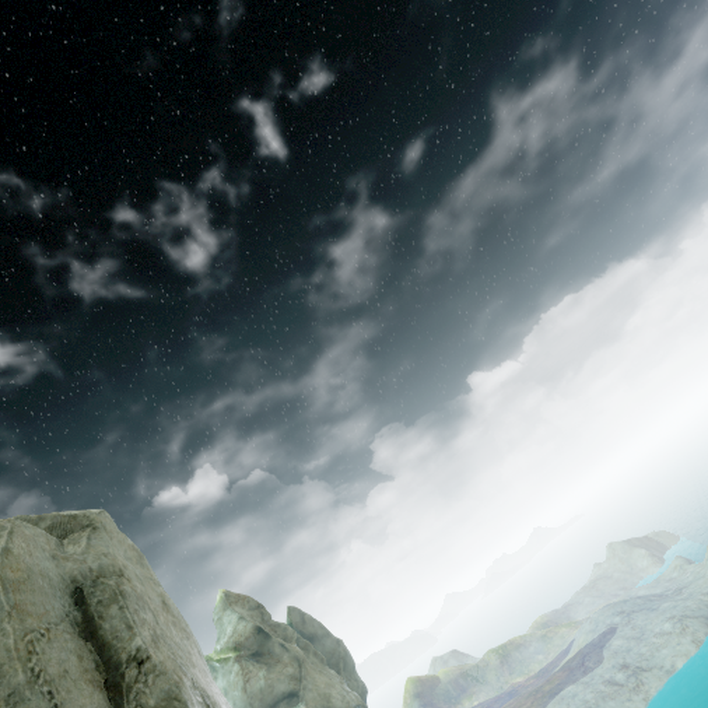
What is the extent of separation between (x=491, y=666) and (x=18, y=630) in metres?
76.4

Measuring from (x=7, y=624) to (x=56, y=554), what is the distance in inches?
128

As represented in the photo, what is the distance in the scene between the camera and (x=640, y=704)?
38021 millimetres

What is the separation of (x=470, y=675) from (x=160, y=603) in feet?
234

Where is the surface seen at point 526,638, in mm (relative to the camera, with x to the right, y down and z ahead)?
(27146, 45019, 68159)

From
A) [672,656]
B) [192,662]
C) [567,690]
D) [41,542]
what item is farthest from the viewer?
[567,690]

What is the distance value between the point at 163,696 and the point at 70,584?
3.71 m

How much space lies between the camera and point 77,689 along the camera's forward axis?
9.25 metres

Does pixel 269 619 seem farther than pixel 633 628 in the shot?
Yes

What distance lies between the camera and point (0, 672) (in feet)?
26.9

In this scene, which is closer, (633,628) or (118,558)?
(118,558)

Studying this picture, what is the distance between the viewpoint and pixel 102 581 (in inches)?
463

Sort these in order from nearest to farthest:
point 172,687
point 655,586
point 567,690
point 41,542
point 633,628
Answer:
point 172,687
point 41,542
point 567,690
point 633,628
point 655,586

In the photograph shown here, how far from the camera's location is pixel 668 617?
45917 mm

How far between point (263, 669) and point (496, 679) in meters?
36.6

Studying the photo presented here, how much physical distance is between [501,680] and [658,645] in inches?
1147

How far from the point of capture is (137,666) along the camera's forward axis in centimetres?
1051

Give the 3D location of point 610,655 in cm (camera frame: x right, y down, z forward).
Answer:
(2699, 3190, 4544)

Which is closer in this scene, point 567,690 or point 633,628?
point 567,690

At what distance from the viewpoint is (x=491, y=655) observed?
6758 centimetres

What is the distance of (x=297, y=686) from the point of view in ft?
159

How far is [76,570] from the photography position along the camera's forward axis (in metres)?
11.9

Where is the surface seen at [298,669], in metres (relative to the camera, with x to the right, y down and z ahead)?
(-6.28, 36.26, 49.78)
